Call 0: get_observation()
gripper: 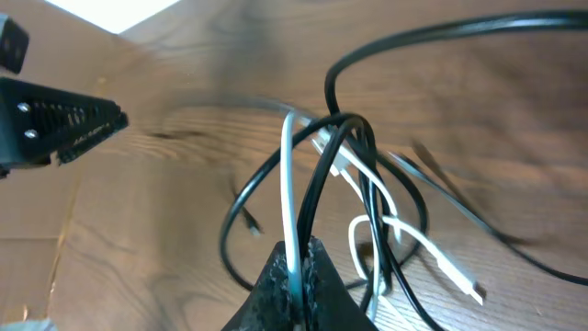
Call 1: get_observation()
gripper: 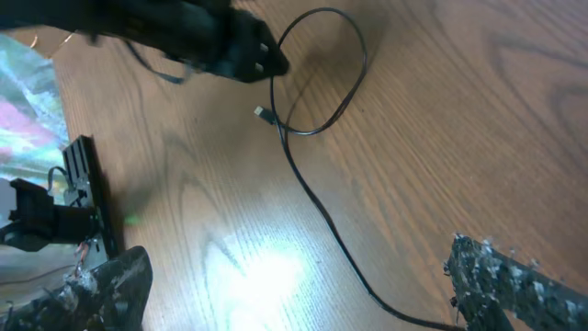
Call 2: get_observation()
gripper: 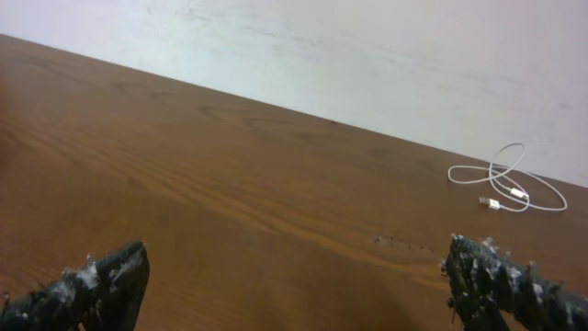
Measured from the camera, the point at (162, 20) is sixty-two centimetres away.
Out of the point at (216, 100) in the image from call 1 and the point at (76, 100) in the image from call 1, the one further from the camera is the point at (76, 100) in the image from call 1.
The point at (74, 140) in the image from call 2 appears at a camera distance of forty-two centimetres.
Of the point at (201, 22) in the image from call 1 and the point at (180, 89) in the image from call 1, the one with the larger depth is the point at (180, 89) in the image from call 1.
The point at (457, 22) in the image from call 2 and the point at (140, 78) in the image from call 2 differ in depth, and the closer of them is the point at (457, 22) in the image from call 2.
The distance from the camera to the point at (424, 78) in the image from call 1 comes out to thirty-nine centimetres.
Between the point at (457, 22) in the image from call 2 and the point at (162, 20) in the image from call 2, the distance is fifty-six centimetres.
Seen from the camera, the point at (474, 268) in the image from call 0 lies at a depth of twenty-three centimetres.
